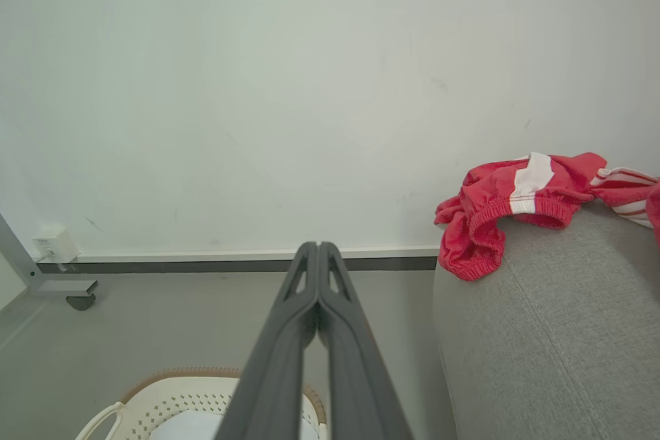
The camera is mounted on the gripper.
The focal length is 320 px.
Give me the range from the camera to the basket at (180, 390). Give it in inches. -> Roughly 19.2 inches from the viewpoint.
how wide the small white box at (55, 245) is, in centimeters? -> My estimate is 9.6 centimeters.
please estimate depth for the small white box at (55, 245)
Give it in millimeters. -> Somewhere near 892 millimeters.
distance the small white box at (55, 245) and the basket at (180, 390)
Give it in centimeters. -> Somewhere around 70.5 centimeters.
